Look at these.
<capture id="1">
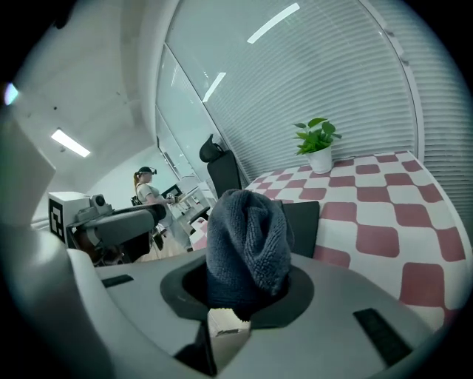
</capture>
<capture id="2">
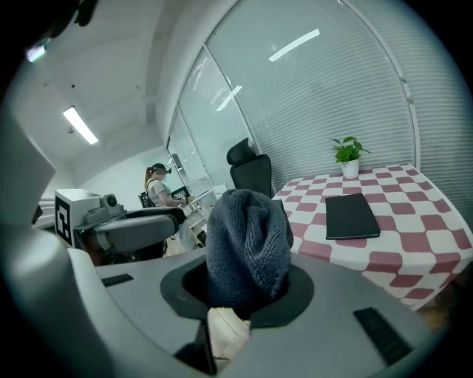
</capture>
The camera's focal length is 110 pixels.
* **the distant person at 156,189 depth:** 41.6 inches
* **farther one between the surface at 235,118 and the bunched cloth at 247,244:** the surface at 235,118
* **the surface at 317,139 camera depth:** 23.0 inches
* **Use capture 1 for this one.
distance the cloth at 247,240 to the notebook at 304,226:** 8.5 inches
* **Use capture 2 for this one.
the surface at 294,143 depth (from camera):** 27.9 inches
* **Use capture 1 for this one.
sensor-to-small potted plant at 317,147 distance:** 13.6 inches
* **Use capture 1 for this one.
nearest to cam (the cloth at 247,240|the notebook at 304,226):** the cloth
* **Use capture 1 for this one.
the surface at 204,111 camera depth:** 30.5 inches
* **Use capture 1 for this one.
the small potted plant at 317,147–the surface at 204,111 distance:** 33.5 inches
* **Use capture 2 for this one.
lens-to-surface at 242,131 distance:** 36.9 inches
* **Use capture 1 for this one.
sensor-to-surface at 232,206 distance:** 3.1 inches
